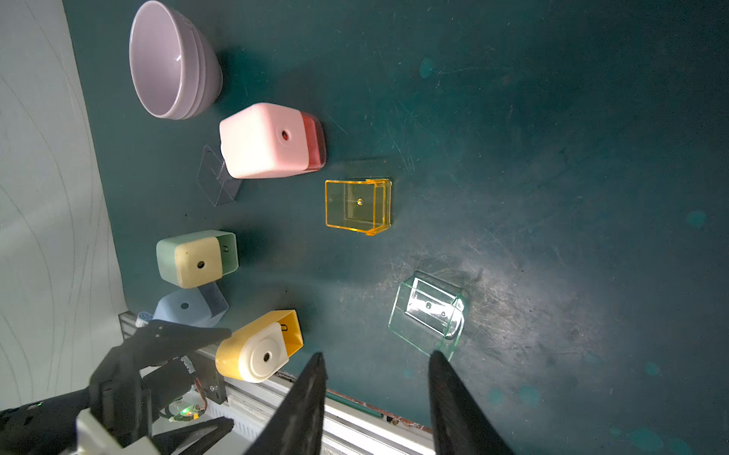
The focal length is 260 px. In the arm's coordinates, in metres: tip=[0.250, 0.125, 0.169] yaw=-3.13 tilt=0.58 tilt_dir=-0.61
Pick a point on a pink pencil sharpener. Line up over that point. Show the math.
Pink pencil sharpener: pixel (272, 136)
Where the gripper would land: (454, 260)
Gap right in the picture ~ -0.143 m
Gap up in the picture ~ 0.102 m
Picture right, in the arm's axes = (cos(yaw), sin(yaw)) = (cos(-3.13), sin(-3.13)) = (-1.000, -0.012)
Picture up, in the arm's axes = (-sin(yaw), cos(yaw)) = (0.012, -1.000)
Move = gap right * picture right + gap up * picture up = -0.143 * (-1.000, -0.012) + 0.102 * (0.012, -1.000) = (0.144, -0.100) m
Target = tip + move = (0.250, 0.125) + (0.144, -0.100) = (0.394, 0.025) m
Distance to move = sqrt(0.144**2 + (-0.100)**2) = 0.175 m
Lined up before the move (within 0.02 m)? 0.175 >= 0.02, so no
